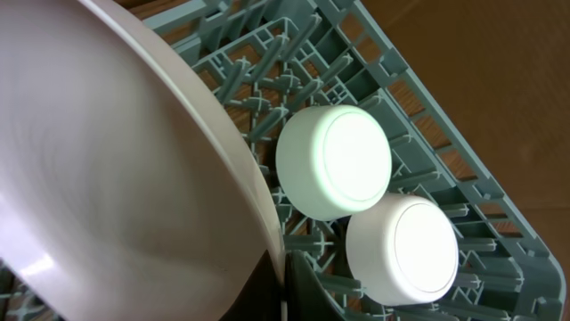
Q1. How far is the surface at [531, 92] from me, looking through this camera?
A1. 0.378 metres

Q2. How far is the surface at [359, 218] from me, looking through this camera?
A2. 0.289 metres

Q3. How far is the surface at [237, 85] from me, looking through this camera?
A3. 0.274 metres

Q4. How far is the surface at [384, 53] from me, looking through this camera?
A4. 0.322 metres

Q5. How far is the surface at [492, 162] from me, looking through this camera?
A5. 0.469 metres

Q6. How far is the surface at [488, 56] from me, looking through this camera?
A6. 0.389 metres

